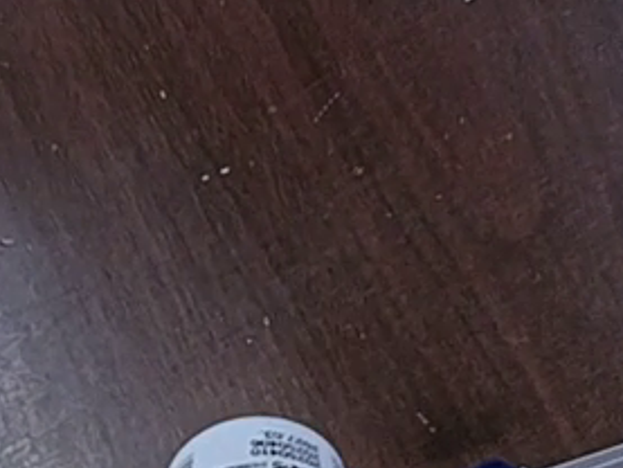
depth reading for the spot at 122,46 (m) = 0.21
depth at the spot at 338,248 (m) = 0.22
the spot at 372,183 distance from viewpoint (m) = 0.22
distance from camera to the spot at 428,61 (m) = 0.22
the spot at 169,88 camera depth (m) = 0.21
